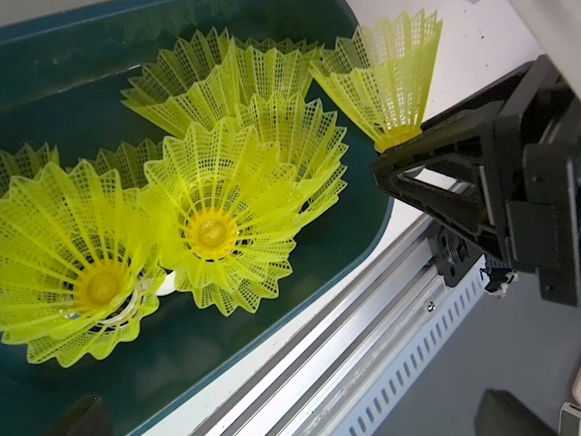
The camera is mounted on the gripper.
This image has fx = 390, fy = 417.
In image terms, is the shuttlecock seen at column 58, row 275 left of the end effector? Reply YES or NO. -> YES
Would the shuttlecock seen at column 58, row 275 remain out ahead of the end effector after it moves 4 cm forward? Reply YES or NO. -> YES
